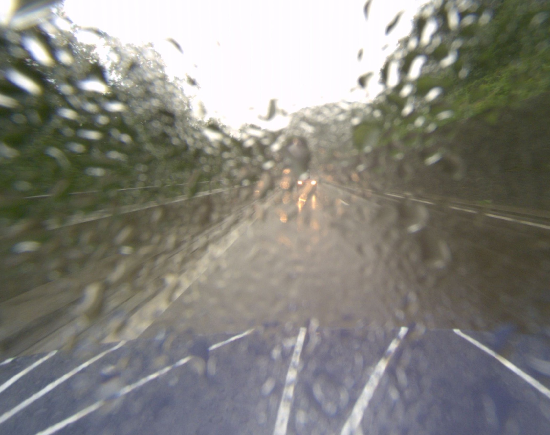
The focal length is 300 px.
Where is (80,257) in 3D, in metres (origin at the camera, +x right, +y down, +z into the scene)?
(-2.86, 0.56, 4.90)

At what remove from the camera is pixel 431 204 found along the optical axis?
14471 mm

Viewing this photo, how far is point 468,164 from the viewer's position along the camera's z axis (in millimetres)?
13899

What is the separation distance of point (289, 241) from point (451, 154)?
536 inches

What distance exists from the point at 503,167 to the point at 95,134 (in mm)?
30481

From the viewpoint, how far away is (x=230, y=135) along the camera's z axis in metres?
74.0

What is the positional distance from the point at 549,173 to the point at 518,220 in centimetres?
194

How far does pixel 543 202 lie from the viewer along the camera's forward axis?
29.2 feet

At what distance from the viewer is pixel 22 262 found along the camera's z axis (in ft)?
13.1

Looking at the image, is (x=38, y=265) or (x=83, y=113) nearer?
(x=38, y=265)

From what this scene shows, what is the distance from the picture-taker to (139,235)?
6404mm

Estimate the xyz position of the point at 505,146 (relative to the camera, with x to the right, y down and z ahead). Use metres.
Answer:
(9.72, -2.94, 11.35)

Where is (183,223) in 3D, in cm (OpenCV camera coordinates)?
(-248, 11, 866)

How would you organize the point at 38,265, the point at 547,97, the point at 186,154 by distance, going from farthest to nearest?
the point at 186,154
the point at 547,97
the point at 38,265

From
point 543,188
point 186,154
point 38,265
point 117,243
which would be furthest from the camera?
point 186,154

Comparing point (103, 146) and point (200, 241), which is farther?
point (103, 146)

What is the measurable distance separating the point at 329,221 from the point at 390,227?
2006 millimetres

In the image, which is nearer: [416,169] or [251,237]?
[251,237]

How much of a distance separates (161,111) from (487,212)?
1494 inches

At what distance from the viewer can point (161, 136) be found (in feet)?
119

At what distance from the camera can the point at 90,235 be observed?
5094 mm

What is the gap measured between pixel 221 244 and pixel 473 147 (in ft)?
44.3

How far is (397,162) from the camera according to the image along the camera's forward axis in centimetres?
2517
